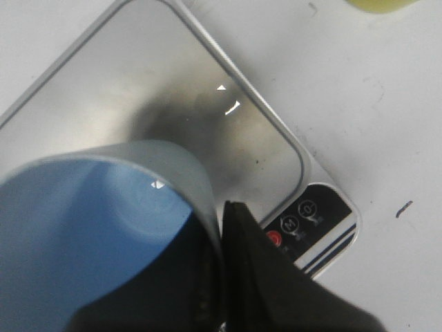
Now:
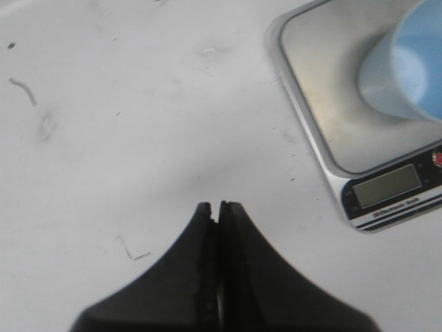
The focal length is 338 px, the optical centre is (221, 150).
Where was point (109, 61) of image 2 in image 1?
out of view
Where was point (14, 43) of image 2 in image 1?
out of view
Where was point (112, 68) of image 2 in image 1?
out of view
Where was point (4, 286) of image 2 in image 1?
out of view
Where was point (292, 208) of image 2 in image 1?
out of view
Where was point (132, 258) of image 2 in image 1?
out of view
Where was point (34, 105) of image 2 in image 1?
out of view
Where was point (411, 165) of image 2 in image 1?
hidden
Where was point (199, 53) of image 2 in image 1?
out of view
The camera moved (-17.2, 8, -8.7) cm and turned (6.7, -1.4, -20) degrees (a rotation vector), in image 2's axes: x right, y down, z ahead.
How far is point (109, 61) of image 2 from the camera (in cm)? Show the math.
Same point in image 1: out of view, so can't triangulate
Estimated depth ≈ 32.0 cm
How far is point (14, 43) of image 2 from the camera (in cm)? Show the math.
Same point in image 1: out of view, so can't triangulate
Estimated depth ≈ 32.3 cm
